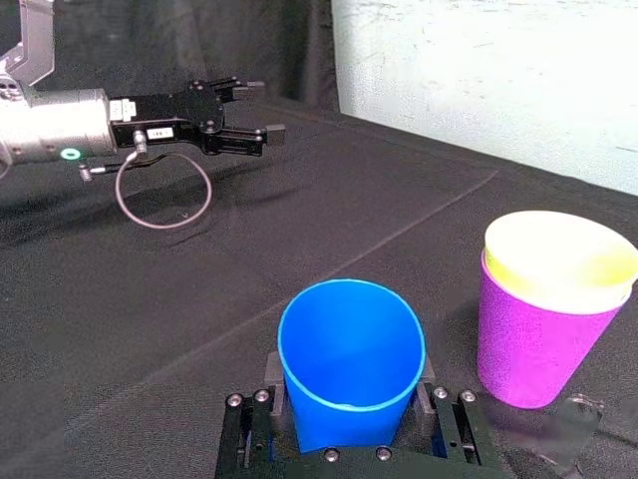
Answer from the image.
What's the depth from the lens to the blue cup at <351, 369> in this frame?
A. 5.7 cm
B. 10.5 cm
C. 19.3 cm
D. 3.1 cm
C. 19.3 cm
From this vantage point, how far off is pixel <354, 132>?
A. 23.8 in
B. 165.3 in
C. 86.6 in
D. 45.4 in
A. 23.8 in
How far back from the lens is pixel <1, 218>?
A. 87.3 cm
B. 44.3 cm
B. 44.3 cm
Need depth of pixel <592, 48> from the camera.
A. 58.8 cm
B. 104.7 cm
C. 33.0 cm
A. 58.8 cm
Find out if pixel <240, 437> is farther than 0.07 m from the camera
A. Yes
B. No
A. Yes
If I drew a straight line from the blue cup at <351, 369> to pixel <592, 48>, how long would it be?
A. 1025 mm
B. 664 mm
B. 664 mm
